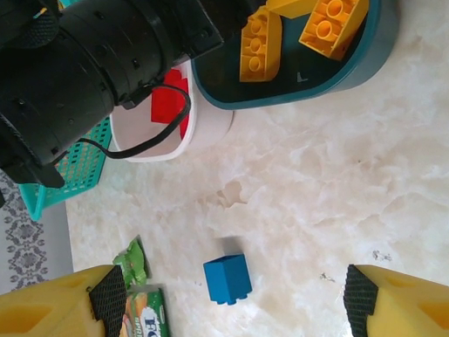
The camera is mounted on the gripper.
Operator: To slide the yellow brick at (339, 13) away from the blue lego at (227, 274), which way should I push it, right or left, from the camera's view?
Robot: Right
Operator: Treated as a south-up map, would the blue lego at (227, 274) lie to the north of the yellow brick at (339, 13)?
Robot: Yes
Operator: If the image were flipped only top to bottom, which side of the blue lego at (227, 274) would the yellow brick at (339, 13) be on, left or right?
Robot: Right
